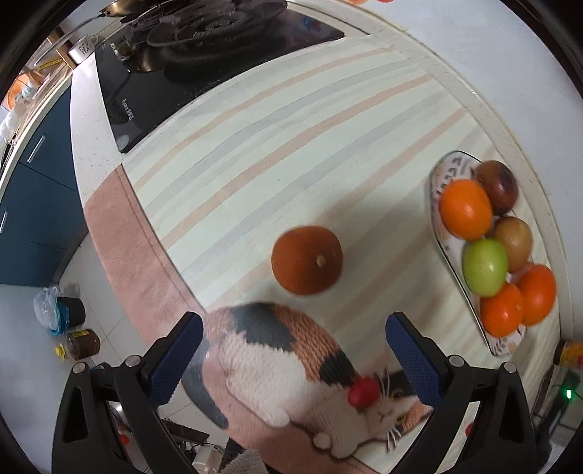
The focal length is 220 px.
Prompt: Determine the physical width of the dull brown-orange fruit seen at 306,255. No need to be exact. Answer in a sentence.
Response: The true width of the dull brown-orange fruit seen at 306,255 is 51 millimetres.

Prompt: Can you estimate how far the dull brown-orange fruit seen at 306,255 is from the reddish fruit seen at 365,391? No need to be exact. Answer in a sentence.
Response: Taking depth into account, the reddish fruit seen at 365,391 and the dull brown-orange fruit seen at 306,255 are 134 millimetres apart.

